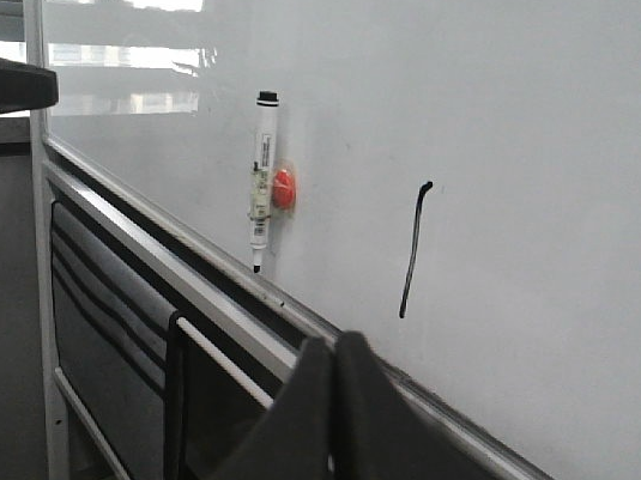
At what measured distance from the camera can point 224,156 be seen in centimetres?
49.5

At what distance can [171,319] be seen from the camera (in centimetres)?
62.9

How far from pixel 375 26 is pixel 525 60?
10.2cm

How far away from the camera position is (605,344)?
0.859ft

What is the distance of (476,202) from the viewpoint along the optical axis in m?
0.303

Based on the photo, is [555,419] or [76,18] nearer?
[555,419]

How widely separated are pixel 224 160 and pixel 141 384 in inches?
13.57

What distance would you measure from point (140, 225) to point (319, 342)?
60.4cm

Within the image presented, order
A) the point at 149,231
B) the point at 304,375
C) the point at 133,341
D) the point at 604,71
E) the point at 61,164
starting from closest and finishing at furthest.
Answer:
the point at 304,375, the point at 604,71, the point at 149,231, the point at 133,341, the point at 61,164

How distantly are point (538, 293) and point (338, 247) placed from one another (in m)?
0.147

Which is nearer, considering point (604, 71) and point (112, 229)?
point (604, 71)

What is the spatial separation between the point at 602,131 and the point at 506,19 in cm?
7.2

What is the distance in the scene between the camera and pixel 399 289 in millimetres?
357

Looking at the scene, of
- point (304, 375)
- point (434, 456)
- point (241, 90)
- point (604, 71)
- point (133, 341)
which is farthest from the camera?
point (133, 341)

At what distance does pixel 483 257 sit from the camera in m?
0.305

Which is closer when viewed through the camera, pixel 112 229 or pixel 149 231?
pixel 149 231

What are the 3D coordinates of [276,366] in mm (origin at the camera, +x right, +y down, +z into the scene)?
(-35, 101, 472)

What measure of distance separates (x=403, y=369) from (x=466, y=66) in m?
0.185

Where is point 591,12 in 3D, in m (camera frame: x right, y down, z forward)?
(0.114, -0.096, 0.244)

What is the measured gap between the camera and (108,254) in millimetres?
742

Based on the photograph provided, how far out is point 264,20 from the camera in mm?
424

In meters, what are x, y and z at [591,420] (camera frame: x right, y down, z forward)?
(0.125, 0.084, 0.274)

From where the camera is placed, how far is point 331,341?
1.337 ft
